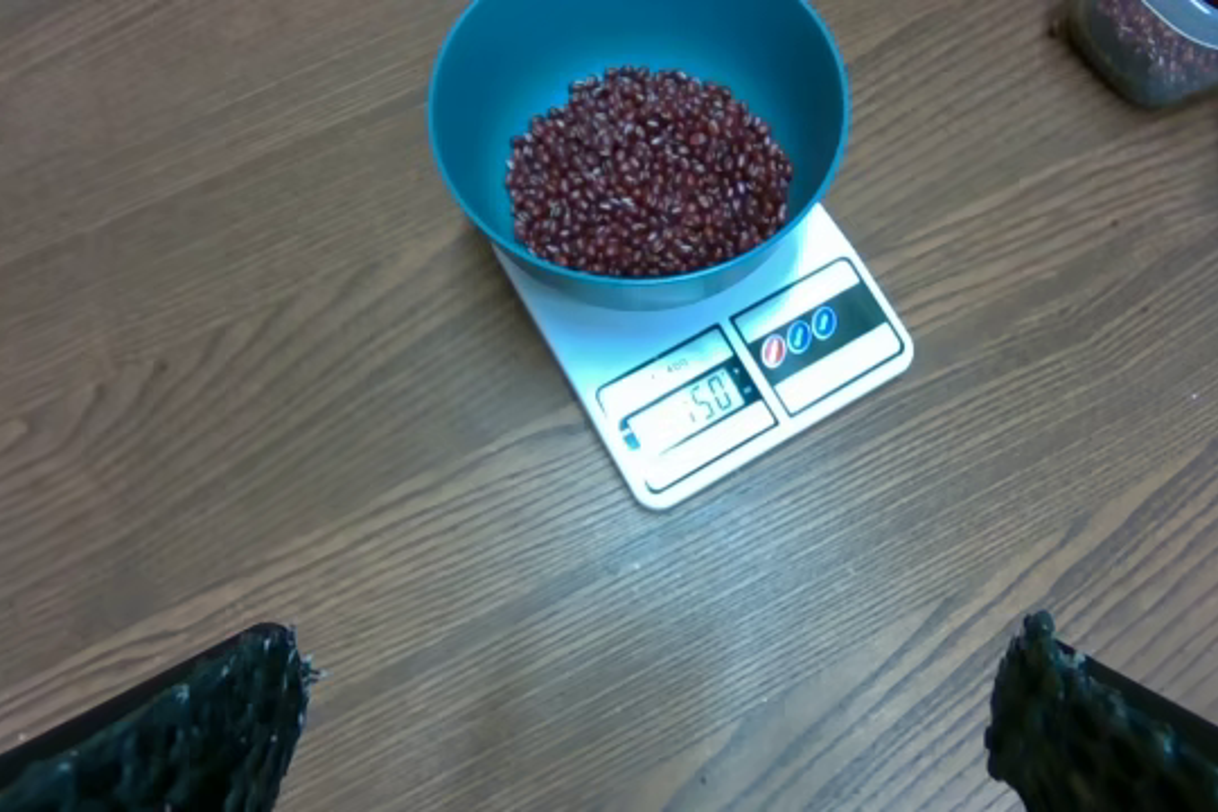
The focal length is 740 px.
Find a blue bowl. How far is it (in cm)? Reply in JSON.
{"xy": [526, 46], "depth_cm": 33.5}
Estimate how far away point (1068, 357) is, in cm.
36.7
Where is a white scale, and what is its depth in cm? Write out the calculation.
Position in the image: (711, 375)
Endpoints: (574, 387), (843, 235)
Size in pixels = sqrt((843 - 574)^2 + (387 - 235)^2) = 309 px
Physical size: about 15.2 cm
Distance = focal length * physical size / size in pixels = 740 * 15.2 / 309 = 36.4 cm
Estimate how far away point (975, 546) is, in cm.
33.8
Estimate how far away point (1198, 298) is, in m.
0.38
